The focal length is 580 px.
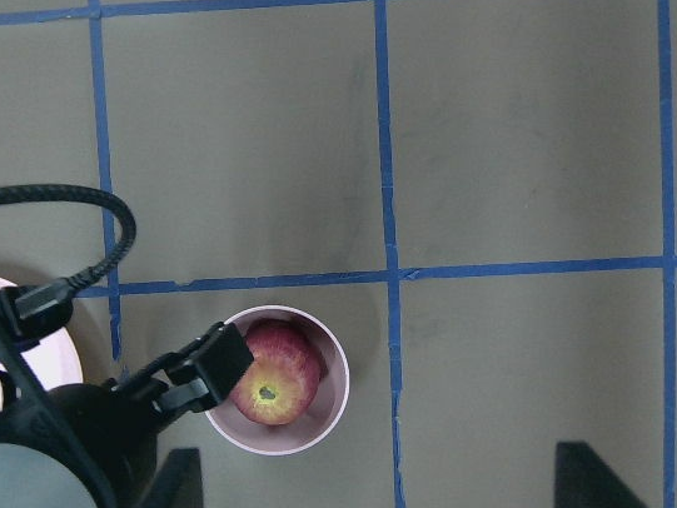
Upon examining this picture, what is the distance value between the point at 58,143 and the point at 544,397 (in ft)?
1.553

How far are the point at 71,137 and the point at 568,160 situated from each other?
0.423 metres

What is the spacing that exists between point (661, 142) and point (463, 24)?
0.193 m

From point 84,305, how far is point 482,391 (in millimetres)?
354

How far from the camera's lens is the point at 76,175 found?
497 mm

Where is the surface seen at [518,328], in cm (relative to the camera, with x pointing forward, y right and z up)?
(50.2, 15.5, -6.4)

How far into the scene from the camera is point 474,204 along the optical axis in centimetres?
49.5

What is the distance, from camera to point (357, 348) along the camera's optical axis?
1.657 feet

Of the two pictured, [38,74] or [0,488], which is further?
[38,74]

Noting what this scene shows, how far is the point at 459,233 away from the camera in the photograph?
497 millimetres

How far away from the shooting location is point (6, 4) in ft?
1.598

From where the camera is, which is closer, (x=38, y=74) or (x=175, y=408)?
(x=175, y=408)

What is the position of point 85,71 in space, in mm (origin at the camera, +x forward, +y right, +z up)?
(491, -215, 155)

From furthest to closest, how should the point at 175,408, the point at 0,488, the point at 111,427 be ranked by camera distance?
the point at 175,408
the point at 111,427
the point at 0,488

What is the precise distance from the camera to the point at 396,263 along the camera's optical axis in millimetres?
500

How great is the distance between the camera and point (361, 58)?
0.488m

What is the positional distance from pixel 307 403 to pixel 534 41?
349mm

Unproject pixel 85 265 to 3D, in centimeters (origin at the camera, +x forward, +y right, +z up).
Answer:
(50.2, -22.0, -1.0)

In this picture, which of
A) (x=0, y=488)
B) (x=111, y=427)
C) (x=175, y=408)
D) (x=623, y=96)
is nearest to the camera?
(x=0, y=488)

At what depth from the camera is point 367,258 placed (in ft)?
1.639

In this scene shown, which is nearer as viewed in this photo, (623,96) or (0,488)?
(0,488)

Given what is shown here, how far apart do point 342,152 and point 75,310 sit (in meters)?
0.270

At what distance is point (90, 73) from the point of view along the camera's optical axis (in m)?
0.491
